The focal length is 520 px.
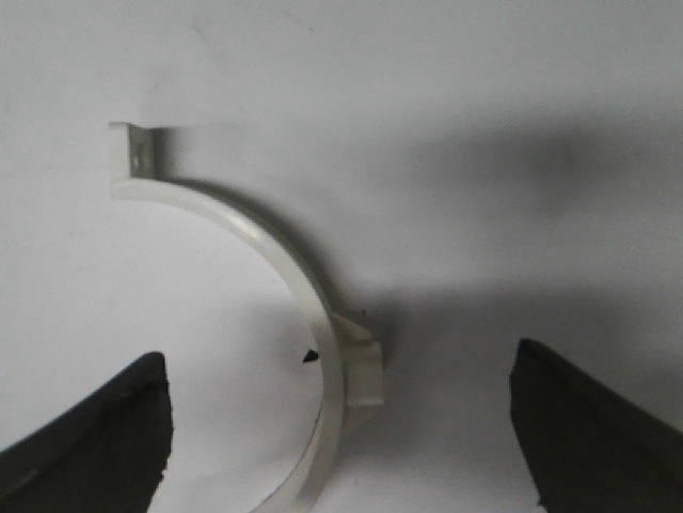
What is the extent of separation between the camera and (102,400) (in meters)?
0.092

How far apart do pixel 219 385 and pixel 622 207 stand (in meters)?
0.144

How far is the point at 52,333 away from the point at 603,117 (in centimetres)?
19.1

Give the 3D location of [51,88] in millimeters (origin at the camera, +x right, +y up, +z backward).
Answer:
(-91, 49, -168)

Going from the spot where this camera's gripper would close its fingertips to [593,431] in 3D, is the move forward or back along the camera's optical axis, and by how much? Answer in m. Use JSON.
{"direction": "back", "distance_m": 0.032}

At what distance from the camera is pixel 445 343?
174 millimetres

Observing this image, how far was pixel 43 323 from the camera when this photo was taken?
0.562 ft

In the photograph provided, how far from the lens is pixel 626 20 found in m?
0.170

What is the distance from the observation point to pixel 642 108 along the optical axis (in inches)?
6.72

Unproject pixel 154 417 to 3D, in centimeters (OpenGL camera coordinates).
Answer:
(-3.6, -3.4, -10.3)

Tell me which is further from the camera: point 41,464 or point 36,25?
point 36,25

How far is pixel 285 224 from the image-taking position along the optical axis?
6.72 inches

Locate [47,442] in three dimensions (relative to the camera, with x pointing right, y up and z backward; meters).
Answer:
(-0.043, -0.030, -0.079)

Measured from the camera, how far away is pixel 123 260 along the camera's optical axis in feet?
0.561

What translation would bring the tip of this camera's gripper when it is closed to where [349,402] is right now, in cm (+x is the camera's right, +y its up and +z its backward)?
(0.0, -1.6, -4.3)

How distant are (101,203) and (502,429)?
0.150 m

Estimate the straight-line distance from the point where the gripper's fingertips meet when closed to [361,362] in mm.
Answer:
42

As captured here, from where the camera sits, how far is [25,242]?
17.0 centimetres

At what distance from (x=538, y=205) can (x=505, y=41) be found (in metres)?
0.054

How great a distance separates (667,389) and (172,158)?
0.586 ft

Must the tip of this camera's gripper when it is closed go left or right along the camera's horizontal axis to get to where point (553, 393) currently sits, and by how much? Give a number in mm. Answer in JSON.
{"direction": "right", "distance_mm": 36}

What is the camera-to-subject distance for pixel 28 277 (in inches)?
6.72

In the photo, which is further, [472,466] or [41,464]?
[472,466]

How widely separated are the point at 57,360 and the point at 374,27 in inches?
5.83
